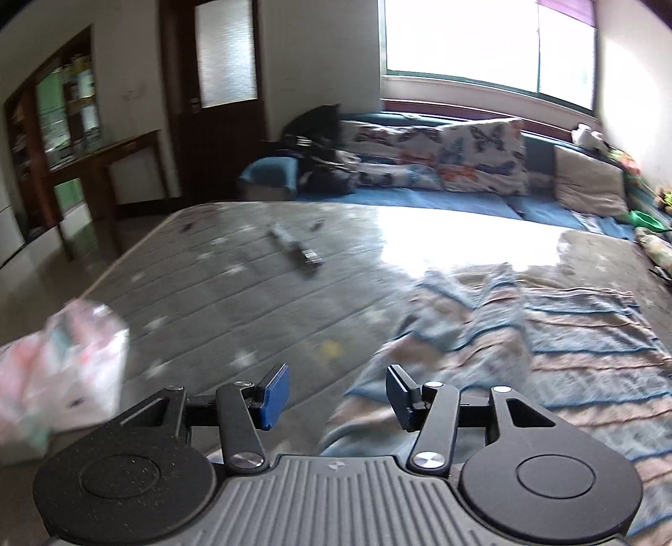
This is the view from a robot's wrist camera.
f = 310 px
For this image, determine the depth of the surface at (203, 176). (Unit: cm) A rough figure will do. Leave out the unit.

229

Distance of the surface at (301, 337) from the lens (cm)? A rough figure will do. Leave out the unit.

29

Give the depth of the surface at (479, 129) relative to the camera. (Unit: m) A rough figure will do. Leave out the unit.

1.52

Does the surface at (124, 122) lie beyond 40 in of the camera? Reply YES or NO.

YES

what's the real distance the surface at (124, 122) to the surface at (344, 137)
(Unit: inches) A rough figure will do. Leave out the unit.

77

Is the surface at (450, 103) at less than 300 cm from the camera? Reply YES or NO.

YES

